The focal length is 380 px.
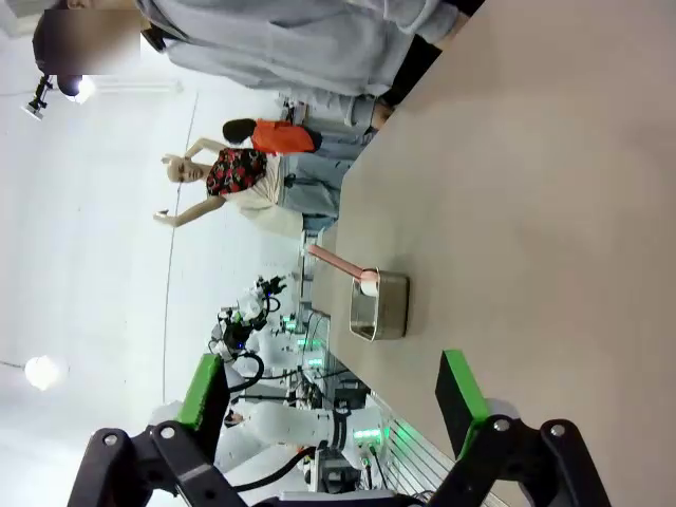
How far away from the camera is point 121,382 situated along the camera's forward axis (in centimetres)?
428.0

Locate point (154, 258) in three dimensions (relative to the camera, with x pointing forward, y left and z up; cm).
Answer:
(454.7, 237.1, 2.4)

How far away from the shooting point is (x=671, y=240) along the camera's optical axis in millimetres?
179

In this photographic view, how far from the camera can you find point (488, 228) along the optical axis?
41.4cm

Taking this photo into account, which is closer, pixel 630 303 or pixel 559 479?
pixel 559 479

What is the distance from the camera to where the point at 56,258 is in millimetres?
4191

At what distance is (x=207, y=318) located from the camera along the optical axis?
4664 millimetres

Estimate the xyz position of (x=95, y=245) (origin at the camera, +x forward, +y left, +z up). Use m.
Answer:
(4.350, 3.211, 0.192)

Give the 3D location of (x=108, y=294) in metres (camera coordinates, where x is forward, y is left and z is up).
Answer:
(4.343, 2.995, -0.442)

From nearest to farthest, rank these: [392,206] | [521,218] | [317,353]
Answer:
[521,218] < [392,206] < [317,353]

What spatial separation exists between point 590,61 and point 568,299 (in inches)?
8.11

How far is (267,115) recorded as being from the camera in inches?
197.26

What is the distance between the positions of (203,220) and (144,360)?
1994mm

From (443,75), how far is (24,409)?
623.8 cm

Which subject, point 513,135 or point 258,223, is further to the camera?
point 258,223

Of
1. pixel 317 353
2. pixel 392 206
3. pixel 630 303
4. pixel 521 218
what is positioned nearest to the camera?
pixel 630 303

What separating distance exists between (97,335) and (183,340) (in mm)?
1199

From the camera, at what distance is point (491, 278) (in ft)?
1.307

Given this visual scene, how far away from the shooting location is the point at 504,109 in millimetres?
388

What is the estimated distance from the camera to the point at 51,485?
3774 mm

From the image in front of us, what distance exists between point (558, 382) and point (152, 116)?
220.59 inches

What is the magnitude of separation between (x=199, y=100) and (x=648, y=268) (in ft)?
18.302

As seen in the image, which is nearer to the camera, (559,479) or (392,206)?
(559,479)
